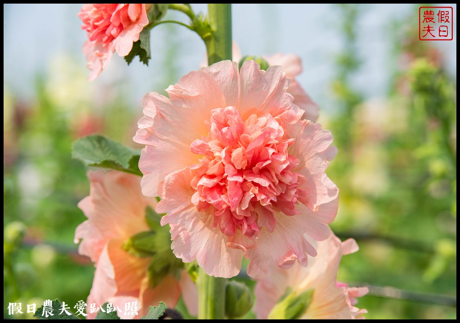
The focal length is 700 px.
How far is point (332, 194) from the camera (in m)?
0.308
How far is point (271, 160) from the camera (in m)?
0.307
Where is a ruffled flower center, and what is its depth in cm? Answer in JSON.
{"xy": [245, 172], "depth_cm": 31.2}
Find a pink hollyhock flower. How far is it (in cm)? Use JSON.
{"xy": [236, 169], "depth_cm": 31.0}
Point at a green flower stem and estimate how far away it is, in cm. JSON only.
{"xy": [218, 32], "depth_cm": 35.3}
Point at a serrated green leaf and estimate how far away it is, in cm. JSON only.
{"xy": [106, 154], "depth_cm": 37.6}
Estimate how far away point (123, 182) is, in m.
0.387
